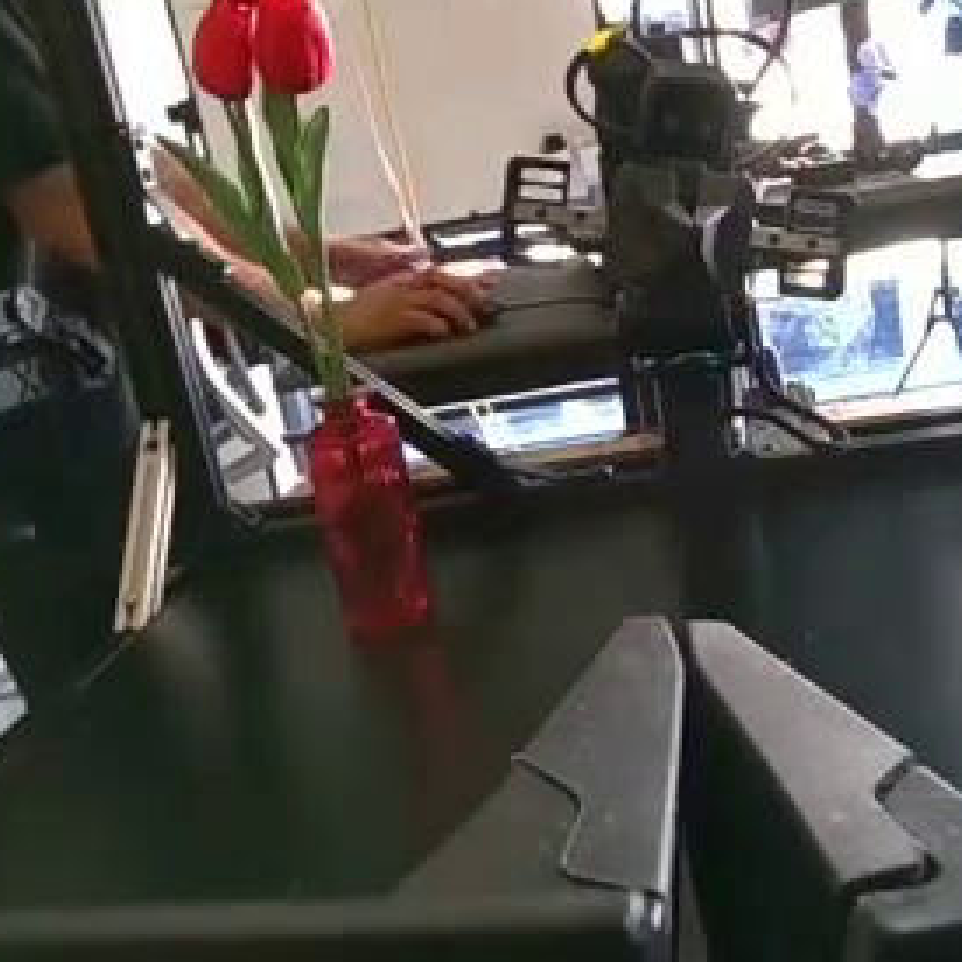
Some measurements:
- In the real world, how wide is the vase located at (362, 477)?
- around 2.1 inches
